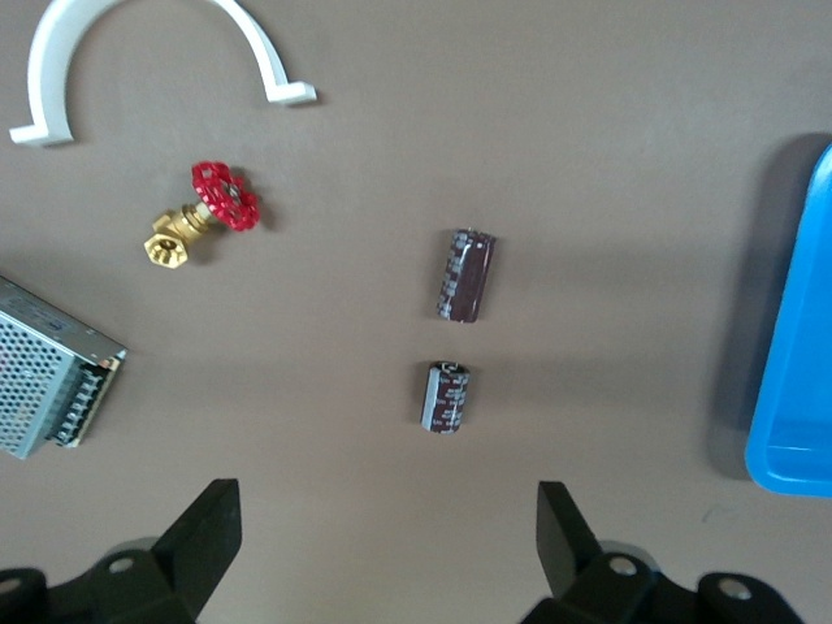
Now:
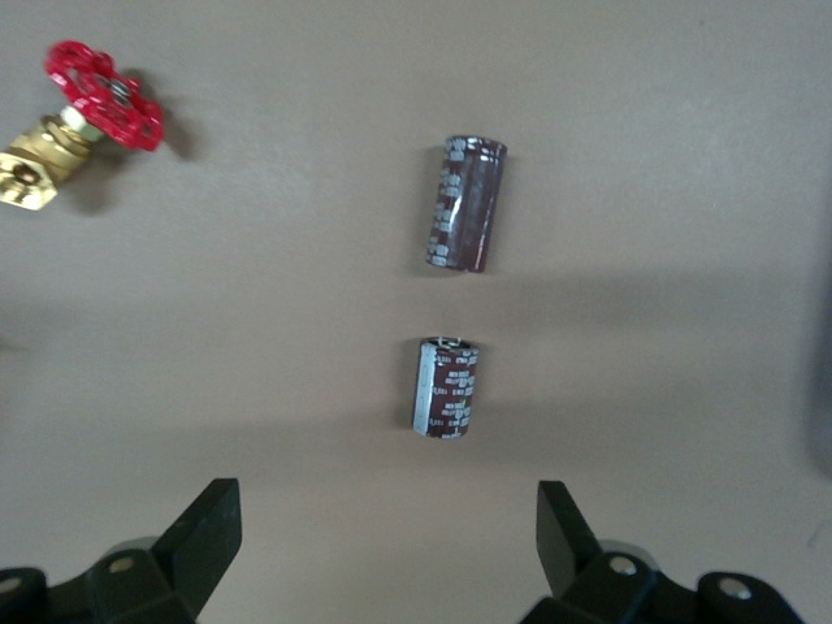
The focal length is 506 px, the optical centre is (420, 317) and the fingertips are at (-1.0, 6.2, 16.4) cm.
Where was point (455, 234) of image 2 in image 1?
[457, 298]
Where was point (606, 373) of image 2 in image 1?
[560, 391]
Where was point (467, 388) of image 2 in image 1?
[460, 400]
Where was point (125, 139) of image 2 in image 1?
[237, 226]
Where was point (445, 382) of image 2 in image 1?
[445, 395]
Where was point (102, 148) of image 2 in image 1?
[213, 221]
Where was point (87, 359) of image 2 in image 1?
[196, 367]
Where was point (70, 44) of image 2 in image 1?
[206, 164]
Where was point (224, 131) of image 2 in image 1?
[298, 212]
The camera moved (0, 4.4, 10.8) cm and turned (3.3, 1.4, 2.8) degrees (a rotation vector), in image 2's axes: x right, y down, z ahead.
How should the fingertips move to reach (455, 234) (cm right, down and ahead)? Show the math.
Match in image 1: (457, 298)
Lens distortion: small
Corrected for the turn = (457, 298) rotated by (-3.3, -1.4, -2.8) degrees = (444, 326)
Shift in y = 326 - 234 = 92 px
Pixels from centre = 326 - 317 = 9 px
Depth = (focal length * move down - pixels from centre * move ahead) / shift = (506 * 4.4 - 9 * 10.8) / 92 = (2226.4 - 97.2) / 92 = 2129.2 / 92 = 23.1 cm
Right of the camera = (x - centre x) * depth / focal length = (455 - 420) * 23.1 / 506 = 1.6 cm
Down from the camera = (y - centre y) * depth / focal length = (234 - 317) * 23.1 / 506 = -3.8 cm
From the fingertips = (right, down, depth) - fingertips = (1.6, -3.8, 23.1) - (-1.0, 6.2, 16.4) = (2.6, -10.0, 6.7) cm
Would closing now pinch that exact spot? no
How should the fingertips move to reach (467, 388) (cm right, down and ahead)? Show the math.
Match in image 1: (460, 400)
Lens distortion: small
Corrected for the turn = (460, 400) rotated by (-3.3, -1.4, -2.8) degrees = (453, 428)
Shift in y = 428 - 388 = 40 px
Pixels from centre = 428 - 317 = 111 px
Depth = (focal length * move down - pixels from centre * move ahead) / shift = (506 * 4.4 - 111 * 10.8) / 40 = (2226.4 - 1198.8) / 40 = 1027.6 / 40 = 25.7 cm
Right of the camera = (x - centre x) * depth / focal length = (467 - 420) * 25.7 / 506 = 2.4 cm
Down from the camera = (y - centre y) * depth / focal length = (388 - 317) * 25.7 / 506 = 3.6 cm
From the fingertips = (right, down, depth) - fingertips = (2.4, 3.6, 25.7) - (-1.0, 6.2, 16.4) = (3.4, -2.6, 9.3) cm
Would closing now pinch that exact spot? no
